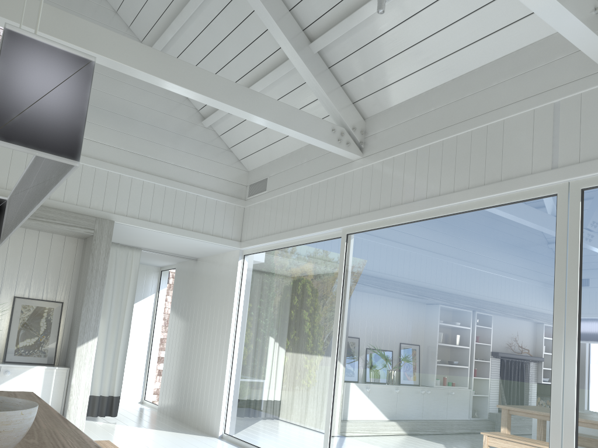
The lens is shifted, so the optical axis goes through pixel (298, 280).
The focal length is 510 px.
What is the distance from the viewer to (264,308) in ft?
20.2

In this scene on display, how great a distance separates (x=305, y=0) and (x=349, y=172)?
5.12ft

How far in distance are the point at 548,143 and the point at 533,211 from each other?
454 millimetres

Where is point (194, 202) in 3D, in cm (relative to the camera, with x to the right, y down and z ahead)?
(-130, -97, 640)

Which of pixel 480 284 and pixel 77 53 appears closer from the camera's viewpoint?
pixel 77 53

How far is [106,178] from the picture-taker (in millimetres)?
5806

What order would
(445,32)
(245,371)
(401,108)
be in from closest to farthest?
(445,32)
(401,108)
(245,371)

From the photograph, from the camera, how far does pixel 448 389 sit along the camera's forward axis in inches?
149

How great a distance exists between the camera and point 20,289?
5556mm

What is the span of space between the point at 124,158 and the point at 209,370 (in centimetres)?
290

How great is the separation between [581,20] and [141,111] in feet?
15.6

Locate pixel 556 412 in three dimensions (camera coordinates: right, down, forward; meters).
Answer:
(1.55, 0.80, 3.10)

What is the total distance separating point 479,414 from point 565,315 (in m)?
0.90

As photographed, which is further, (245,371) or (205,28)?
(245,371)

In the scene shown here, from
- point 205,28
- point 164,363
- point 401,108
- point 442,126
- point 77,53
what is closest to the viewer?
point 77,53

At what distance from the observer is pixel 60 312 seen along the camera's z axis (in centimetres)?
576

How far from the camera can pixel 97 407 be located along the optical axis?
686 cm

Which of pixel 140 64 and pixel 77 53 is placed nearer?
pixel 77 53

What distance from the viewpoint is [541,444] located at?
3.16 metres

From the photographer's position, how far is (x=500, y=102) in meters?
3.75

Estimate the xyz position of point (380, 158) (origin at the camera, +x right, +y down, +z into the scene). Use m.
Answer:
(0.75, -1.12, 4.73)

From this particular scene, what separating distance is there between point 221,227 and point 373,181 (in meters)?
2.50

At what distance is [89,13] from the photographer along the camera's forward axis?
5786 millimetres
